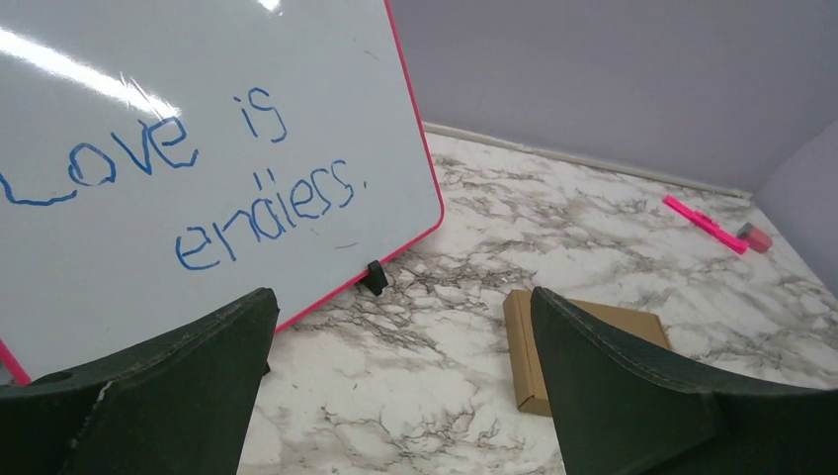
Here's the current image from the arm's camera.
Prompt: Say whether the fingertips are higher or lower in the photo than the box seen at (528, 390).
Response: Higher.

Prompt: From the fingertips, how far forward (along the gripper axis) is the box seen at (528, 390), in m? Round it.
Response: ~0.08 meters.

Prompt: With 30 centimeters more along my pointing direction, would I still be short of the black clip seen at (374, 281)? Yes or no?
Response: No.

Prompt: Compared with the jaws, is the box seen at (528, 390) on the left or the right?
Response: Right.

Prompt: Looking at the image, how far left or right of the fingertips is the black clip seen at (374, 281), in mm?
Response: Left 45 millimeters.

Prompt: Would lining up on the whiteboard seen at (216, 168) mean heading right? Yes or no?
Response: No.

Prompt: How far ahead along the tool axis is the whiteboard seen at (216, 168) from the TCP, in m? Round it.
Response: ~0.19 meters.

